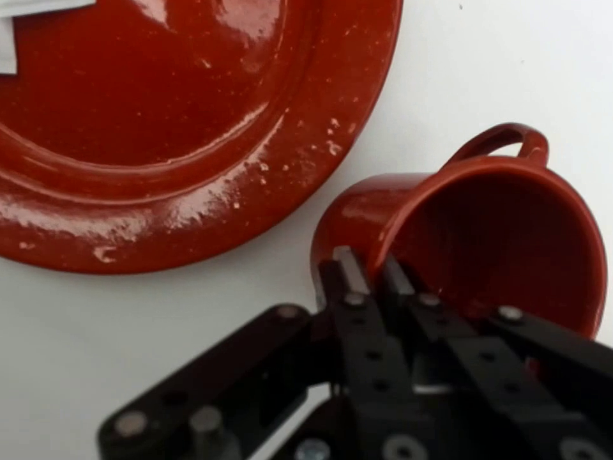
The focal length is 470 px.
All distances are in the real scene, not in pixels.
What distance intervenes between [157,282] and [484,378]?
0.628 feet

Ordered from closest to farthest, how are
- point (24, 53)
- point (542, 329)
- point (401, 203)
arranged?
1. point (542, 329)
2. point (401, 203)
3. point (24, 53)

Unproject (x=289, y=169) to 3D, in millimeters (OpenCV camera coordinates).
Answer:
(-8, -29, 226)

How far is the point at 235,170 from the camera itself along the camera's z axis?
0.743 feet

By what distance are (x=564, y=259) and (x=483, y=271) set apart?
0.046 m

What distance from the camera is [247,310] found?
0.263 meters

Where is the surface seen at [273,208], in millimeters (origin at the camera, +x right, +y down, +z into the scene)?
(-16, -10, 227)

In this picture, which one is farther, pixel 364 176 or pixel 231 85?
pixel 364 176

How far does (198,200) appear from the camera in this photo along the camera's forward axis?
225mm

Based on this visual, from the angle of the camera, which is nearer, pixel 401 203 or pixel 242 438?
pixel 242 438

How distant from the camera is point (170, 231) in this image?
22.4 cm

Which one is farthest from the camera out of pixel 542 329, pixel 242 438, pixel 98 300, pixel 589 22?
pixel 589 22

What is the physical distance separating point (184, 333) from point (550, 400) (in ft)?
0.670

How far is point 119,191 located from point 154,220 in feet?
0.075

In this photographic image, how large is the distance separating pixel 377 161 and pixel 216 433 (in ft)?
0.646

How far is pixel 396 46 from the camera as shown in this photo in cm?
24.6

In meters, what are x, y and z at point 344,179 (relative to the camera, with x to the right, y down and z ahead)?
(0.020, -0.028, 0.256)

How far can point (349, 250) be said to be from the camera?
0.550ft

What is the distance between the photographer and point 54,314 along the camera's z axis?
239 mm

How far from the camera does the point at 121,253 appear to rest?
0.222 metres

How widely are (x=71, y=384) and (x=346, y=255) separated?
184 mm

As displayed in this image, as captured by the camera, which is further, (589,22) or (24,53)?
(589,22)

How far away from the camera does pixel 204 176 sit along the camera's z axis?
228 millimetres
